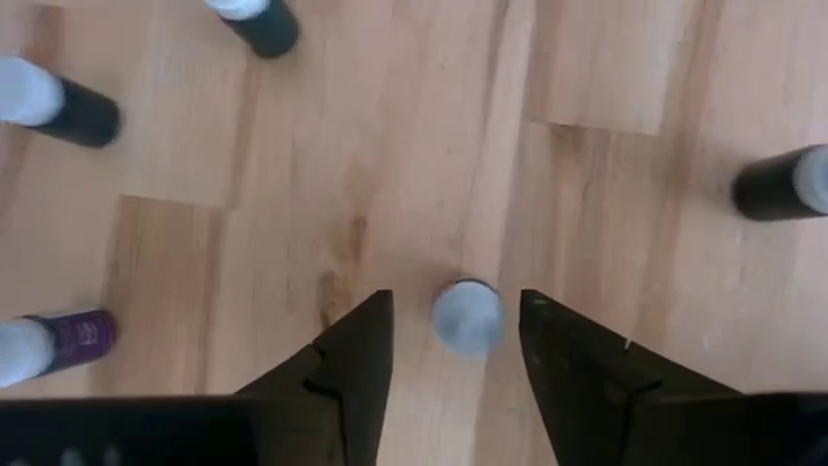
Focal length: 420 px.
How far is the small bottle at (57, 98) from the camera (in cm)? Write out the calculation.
Real size ~ 1.7 cm
Opposite edges: (47, 134), (64, 78)
Apparent size = sqrt((64 - 47)**2 + (134 - 78)**2) = 59 px
Distance from the camera = focal length * real size / apparent size = 420 * 1.7 / 59 = 12.1 cm
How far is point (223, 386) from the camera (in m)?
0.137
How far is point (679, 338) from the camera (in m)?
0.127
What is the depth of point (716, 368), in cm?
12.6
